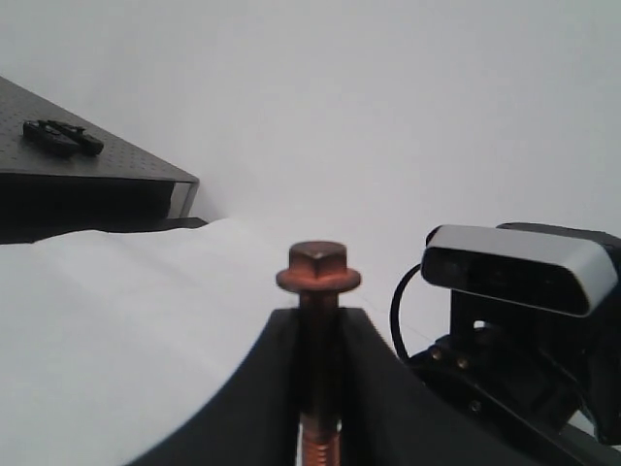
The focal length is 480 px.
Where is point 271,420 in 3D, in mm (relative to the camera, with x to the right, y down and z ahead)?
(-6, 31, 71)

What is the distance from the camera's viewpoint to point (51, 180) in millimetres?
609

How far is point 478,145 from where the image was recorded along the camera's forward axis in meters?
0.69

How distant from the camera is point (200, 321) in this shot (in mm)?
512

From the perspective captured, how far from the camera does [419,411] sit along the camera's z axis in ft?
0.24

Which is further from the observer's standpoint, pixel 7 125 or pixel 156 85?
pixel 156 85

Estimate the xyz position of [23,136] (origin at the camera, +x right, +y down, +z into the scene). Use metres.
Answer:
(-0.421, -0.111, 0.709)

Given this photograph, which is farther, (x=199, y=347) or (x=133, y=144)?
(x=133, y=144)

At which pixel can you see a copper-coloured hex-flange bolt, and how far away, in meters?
(319, 267), 0.104 meters

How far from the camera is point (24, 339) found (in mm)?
384

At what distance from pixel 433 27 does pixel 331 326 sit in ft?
2.27

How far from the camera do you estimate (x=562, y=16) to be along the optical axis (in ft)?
2.10

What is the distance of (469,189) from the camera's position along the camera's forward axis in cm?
69.7

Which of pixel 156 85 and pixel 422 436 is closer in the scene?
pixel 422 436

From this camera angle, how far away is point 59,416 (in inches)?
12.78

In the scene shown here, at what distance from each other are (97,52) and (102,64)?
2.7cm

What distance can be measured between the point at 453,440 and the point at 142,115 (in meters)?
0.98

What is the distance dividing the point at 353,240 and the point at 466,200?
18.5 centimetres
